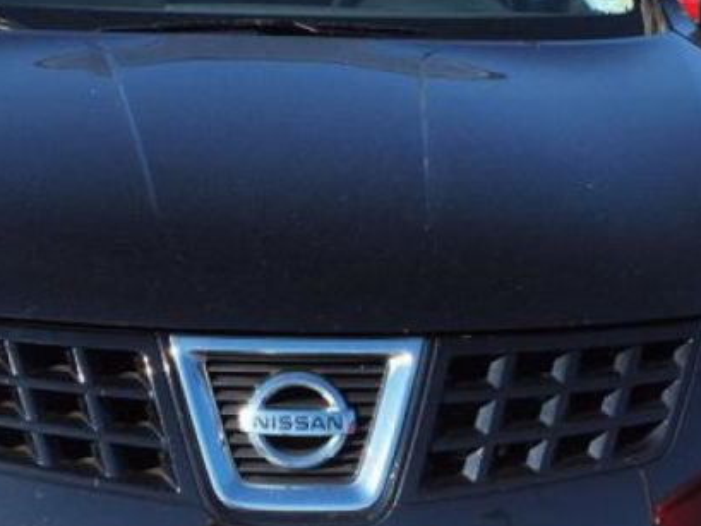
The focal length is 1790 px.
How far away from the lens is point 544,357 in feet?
7.53

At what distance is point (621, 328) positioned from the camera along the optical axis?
2.32 metres

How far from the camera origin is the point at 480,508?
220 cm

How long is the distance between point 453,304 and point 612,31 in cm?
116

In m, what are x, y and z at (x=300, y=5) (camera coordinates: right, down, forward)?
(-0.09, -0.49, 3.39)

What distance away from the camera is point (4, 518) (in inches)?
84.9

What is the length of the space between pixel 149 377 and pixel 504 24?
4.34 ft

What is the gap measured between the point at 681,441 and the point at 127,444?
0.70 metres

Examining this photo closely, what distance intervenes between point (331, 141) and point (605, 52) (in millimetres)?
704

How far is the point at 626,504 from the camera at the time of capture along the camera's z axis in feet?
7.38

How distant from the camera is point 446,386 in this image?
2.25 m

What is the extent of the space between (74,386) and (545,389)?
0.59 metres

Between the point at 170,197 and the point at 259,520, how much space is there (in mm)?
506

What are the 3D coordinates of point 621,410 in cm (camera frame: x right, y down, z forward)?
(34, 19, 229)

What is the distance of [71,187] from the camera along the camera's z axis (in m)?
2.47

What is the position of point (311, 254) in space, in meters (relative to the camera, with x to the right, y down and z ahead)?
(-0.05, -0.01, 2.35)

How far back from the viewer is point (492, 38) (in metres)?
3.21

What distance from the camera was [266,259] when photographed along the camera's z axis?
2.33 m
